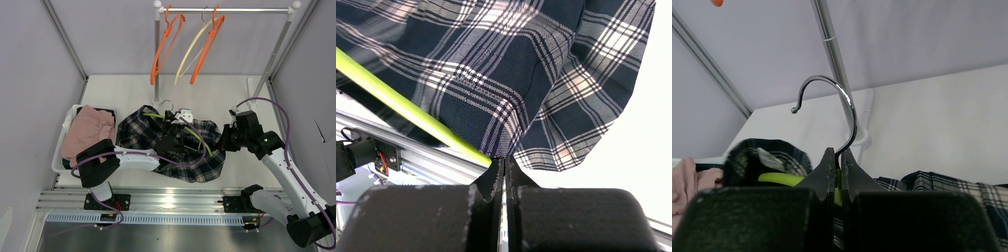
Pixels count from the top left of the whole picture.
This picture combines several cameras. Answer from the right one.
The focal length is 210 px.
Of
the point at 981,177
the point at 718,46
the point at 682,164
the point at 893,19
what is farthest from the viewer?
the point at 718,46

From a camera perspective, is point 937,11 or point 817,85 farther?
point 817,85

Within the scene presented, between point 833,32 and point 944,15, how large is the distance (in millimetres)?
335

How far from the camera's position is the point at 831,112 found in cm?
61.3

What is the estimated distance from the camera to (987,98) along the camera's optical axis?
456 millimetres

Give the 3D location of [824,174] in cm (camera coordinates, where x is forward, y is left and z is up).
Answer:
(9.3, 0.7, -2.2)

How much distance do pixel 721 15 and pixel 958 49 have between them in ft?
2.144

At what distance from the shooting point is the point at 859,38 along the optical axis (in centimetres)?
54.9

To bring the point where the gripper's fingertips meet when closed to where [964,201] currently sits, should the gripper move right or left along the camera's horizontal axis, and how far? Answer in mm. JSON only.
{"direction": "right", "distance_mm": 22}

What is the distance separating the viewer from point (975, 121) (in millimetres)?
423

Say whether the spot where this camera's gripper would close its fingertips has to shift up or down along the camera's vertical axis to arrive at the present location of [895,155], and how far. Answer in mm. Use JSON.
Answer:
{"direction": "down", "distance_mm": 45}

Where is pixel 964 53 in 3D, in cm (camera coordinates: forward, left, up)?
(53.5, -33.1, 19.0)

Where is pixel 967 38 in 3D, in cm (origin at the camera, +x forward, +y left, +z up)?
(50.9, -32.2, 21.8)

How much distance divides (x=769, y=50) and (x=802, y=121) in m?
0.235

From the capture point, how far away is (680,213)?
0.984 ft

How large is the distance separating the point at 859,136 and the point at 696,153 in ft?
1.671

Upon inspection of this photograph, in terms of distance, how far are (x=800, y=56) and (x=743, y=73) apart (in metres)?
0.226

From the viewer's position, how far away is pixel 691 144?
0.603 m

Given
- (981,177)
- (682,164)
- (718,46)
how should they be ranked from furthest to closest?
(718,46)
(682,164)
(981,177)

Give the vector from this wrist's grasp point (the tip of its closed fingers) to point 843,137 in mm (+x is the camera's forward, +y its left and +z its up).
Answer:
(365, -8, -14)

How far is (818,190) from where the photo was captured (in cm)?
7.4

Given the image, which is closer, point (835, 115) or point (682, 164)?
point (682, 164)

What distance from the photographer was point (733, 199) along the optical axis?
33 millimetres

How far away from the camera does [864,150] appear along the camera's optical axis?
0.459 metres

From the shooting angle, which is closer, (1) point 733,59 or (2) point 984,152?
(2) point 984,152

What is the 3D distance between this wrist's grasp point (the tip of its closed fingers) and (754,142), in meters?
0.096

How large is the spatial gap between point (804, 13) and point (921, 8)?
0.291 metres
